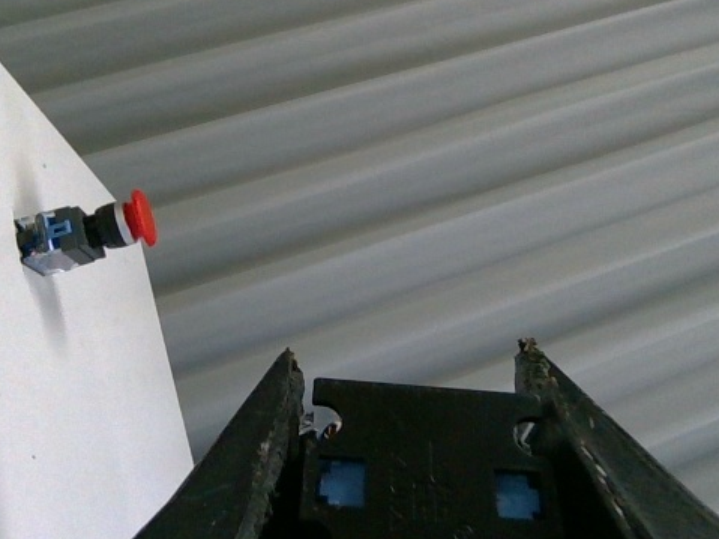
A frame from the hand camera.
more distant of pixel (x=138, y=278) / pixel (x=14, y=243): Pixel (x=138, y=278)
farther object (pixel (x=424, y=289) | pixel (x=71, y=301)): Pixel (x=424, y=289)
camera proximity pixel (x=455, y=210) vs pixel (x=69, y=283): Pixel (x=69, y=283)
straight-line distance pixel (x=20, y=107) to pixel (x=138, y=278): 40 cm
pixel (x=20, y=107) distance from lens: 44 cm
distance pixel (x=14, y=243) to pixel (x=424, y=289): 65 cm
d(pixel (x=455, y=210), pixel (x=69, y=283)): 64 cm
